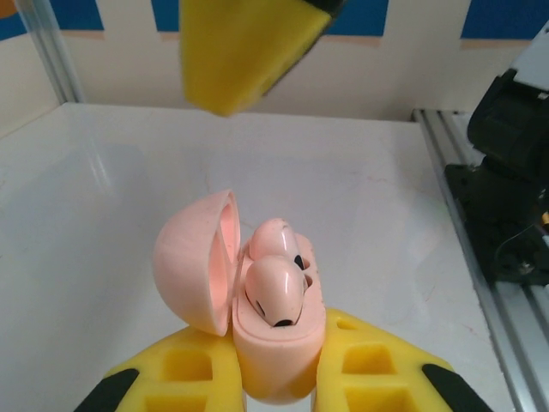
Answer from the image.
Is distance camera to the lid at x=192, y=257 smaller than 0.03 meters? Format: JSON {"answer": false}
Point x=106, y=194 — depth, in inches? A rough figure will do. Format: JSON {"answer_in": 17}
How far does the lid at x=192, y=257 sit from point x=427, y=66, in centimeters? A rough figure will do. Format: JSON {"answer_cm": 65}
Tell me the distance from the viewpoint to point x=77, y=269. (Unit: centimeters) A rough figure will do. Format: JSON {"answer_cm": 34}
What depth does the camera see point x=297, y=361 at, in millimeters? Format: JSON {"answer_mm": 67}
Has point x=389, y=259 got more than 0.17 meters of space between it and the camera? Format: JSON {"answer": true}
